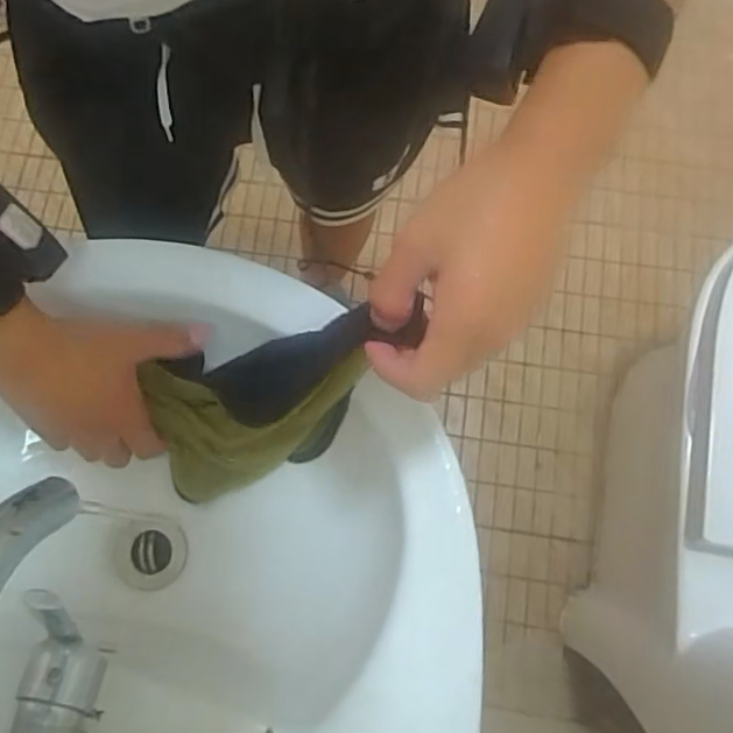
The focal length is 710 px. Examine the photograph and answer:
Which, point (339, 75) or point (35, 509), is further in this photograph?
point (339, 75)

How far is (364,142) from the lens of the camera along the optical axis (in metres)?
0.745

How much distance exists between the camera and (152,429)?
52.7 cm

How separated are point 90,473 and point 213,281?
0.200 meters

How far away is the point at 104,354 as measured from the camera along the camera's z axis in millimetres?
489

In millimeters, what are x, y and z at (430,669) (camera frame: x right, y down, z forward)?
(39, 191, 459)

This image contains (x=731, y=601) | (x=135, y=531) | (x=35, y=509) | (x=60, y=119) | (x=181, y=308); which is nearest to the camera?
(x=35, y=509)

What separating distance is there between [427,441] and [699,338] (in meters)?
0.586

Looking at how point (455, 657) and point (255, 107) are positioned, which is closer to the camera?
point (455, 657)

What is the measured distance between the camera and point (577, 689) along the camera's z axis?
1200 mm

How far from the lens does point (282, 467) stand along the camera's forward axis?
1.902ft

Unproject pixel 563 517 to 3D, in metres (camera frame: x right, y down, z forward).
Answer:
(0.345, 0.266, 1.296)

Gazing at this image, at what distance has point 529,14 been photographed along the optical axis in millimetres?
348

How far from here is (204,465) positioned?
566 mm

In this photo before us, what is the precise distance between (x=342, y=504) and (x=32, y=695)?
0.237m

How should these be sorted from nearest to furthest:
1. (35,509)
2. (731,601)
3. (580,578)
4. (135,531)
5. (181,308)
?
(35,509), (181,308), (135,531), (731,601), (580,578)

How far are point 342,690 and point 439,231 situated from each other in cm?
30.0

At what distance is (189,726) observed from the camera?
46.5 cm

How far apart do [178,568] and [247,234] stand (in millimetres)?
455

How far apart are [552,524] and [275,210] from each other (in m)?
0.771

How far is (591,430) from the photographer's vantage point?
1.311 metres

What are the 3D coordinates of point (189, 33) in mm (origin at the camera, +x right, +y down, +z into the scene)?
(-120, -225, 459)

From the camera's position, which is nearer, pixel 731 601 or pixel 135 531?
pixel 135 531
